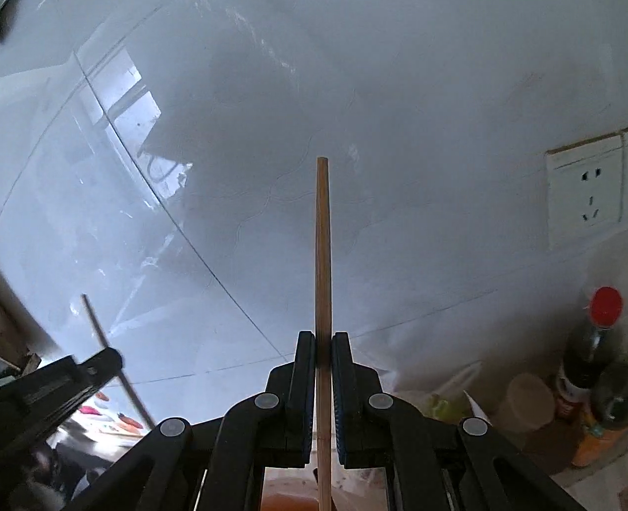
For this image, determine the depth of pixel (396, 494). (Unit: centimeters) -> about 4.5 centimeters
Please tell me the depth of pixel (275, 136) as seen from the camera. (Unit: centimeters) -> about 18.0 centimeters
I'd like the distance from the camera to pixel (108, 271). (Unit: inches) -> about 9.3 inches
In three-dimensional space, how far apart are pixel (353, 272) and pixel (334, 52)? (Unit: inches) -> about 6.3 inches
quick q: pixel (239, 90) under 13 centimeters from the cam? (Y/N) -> N
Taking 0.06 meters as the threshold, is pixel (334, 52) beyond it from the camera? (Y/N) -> Y
